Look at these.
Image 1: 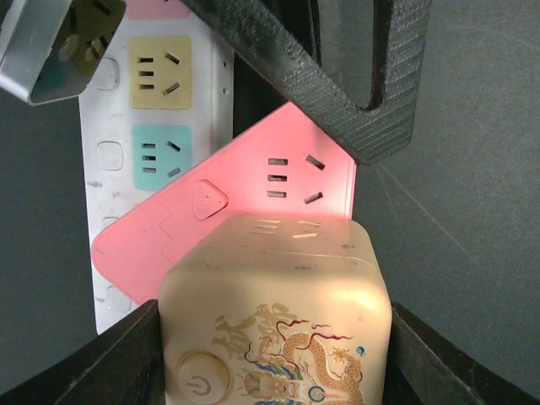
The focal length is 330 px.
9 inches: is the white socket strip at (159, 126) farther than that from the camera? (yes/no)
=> no
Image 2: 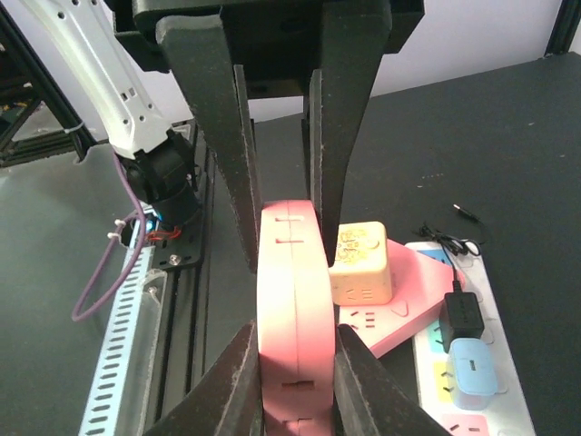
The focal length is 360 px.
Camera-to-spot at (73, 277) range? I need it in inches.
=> ~20.2 inches
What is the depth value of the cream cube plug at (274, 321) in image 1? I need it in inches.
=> ~3.0 inches
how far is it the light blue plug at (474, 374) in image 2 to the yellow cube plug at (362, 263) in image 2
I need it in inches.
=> ~4.6 inches
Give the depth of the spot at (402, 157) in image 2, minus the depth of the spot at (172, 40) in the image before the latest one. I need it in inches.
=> 15.9 inches
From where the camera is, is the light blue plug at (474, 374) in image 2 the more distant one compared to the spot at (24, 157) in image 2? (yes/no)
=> no
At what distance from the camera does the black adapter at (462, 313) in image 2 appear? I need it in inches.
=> ~11.5 inches
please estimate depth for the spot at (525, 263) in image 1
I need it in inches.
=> ~6.7 inches
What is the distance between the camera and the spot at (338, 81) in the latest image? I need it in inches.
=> ~4.0 inches
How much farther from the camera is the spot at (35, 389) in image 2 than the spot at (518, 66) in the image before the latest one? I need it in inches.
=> 9.8 inches
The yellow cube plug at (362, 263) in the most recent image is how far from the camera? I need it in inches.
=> ~11.8 inches
